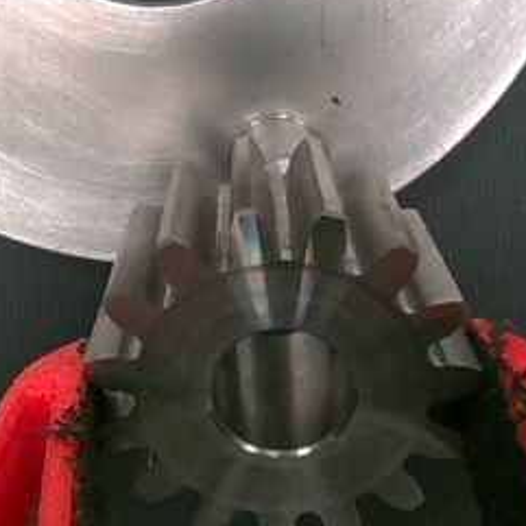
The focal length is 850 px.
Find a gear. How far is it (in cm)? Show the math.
Pixel: (278, 341)
Edges: (109, 432), (442, 260)
Apparent span = √((442 − 109)² + (432 − 260)²) = 375 px
Actual span ≈ 4.0 cm
Depth = focal length × actual span / apparent span = 850 × 4.0 / 375 = 9.1 cm
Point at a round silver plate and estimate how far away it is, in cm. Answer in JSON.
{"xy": [36, 101], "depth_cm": 13.5}
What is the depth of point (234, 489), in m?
0.091
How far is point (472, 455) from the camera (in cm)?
8.8
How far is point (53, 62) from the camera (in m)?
0.133
